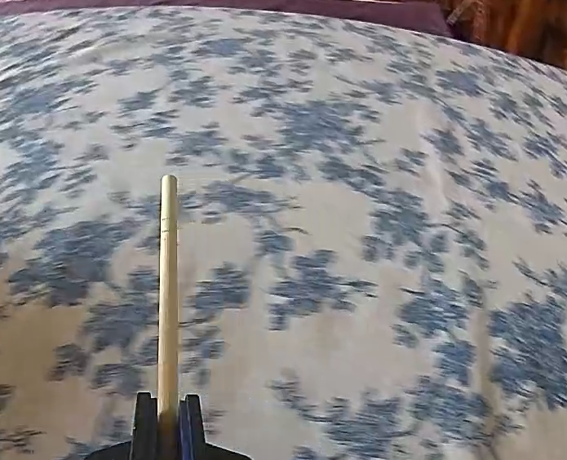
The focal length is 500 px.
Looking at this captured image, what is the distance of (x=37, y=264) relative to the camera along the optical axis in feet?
0.751

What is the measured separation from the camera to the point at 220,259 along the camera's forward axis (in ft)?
0.792

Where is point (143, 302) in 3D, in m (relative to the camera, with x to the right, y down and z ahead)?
(-0.062, 0.032, 0.216)

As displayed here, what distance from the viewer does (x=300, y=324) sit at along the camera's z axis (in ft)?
0.704

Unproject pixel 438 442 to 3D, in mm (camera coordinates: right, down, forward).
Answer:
(63, 78, 175)

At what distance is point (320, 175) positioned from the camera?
0.303 m

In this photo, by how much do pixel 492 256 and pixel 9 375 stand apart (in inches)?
9.73

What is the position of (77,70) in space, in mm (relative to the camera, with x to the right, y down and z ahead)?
(-183, -154, 425)

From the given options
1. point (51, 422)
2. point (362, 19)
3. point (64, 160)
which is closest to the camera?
point (51, 422)

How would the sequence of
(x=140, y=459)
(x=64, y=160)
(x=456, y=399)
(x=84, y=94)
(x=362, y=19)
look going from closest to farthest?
(x=140, y=459), (x=456, y=399), (x=64, y=160), (x=84, y=94), (x=362, y=19)

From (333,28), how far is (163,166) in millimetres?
336

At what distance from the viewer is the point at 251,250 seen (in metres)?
0.248

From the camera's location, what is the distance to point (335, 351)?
20.5cm

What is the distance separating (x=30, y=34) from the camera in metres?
0.519

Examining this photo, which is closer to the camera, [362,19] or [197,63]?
[197,63]

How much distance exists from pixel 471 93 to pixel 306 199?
9.86 inches

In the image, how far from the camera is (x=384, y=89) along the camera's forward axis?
16.30 inches

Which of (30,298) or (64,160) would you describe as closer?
(30,298)

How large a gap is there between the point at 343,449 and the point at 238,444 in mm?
39

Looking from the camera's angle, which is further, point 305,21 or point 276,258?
point 305,21

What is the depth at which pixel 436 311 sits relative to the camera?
228 mm

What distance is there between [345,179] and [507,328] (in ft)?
0.425

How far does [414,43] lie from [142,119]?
13.29 inches
